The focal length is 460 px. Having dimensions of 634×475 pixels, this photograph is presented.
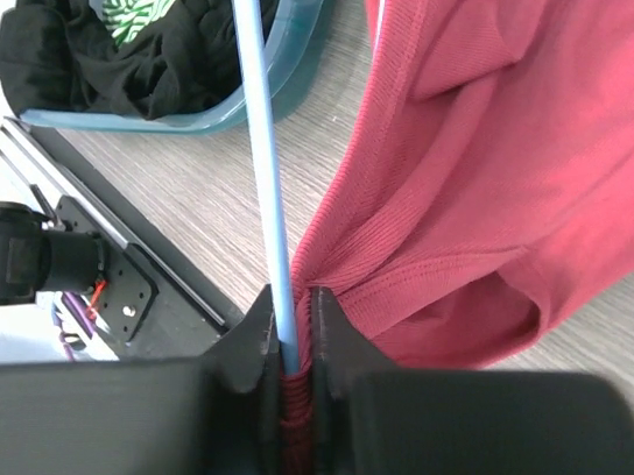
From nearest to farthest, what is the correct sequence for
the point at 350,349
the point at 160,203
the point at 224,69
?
the point at 350,349 < the point at 224,69 < the point at 160,203

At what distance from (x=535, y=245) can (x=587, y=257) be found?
0.027m

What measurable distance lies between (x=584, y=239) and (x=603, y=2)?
12.8cm

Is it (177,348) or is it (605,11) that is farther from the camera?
(177,348)

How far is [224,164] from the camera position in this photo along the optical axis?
1.342 ft

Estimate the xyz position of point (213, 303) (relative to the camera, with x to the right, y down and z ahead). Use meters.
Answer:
(-0.092, 0.059, 0.407)

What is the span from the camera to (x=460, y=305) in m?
0.247

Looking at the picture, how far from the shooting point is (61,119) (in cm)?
40.0

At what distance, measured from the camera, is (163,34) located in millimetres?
315

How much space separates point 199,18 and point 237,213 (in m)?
0.156

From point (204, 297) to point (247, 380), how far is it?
354mm

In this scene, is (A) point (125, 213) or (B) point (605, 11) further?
(A) point (125, 213)

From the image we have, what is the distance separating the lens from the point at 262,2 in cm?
30.6

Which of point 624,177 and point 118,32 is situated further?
point 118,32

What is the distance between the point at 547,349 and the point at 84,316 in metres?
0.450

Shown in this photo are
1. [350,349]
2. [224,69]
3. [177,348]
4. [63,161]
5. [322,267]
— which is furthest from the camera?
[63,161]

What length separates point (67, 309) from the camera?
51.0 centimetres

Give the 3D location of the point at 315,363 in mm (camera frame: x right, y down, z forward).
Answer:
(0, 26, 93)

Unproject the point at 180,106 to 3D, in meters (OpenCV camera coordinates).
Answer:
(-0.094, -0.090, 0.312)

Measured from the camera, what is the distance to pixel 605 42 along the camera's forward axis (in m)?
0.243

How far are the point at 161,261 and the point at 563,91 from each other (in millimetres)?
364

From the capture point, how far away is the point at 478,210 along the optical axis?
229 millimetres

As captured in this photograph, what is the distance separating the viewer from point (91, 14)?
18.51 inches
